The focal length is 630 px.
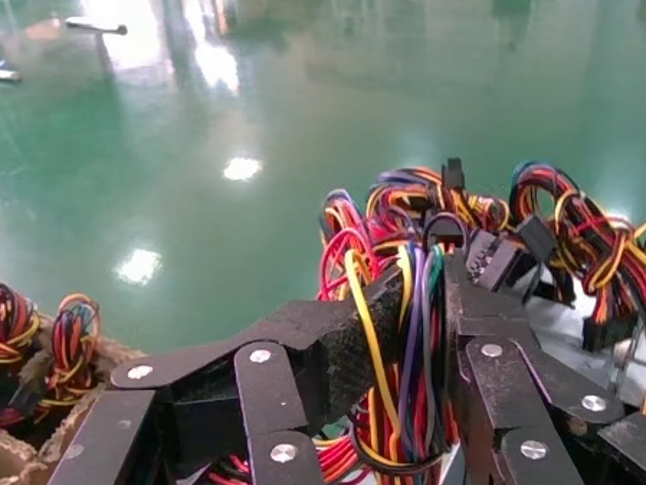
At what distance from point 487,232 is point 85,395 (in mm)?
341

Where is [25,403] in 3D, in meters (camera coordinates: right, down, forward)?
(-0.229, 0.126, 0.506)

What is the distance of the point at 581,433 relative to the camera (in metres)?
0.09

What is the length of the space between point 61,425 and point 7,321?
9.9cm

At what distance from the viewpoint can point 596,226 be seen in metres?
0.37

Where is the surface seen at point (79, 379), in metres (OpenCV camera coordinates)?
(-0.192, 0.110, 0.518)

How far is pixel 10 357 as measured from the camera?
1.756 ft

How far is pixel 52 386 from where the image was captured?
1.676 ft

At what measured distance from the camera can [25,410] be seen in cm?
50.6

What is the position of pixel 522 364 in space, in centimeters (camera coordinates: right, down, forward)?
(3.5, 2.2, 10.7)

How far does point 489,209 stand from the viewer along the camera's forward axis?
0.40 m

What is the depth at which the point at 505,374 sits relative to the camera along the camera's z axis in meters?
0.10

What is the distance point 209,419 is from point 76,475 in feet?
0.09

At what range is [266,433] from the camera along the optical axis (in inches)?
3.67

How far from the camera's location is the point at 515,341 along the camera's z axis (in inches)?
4.54
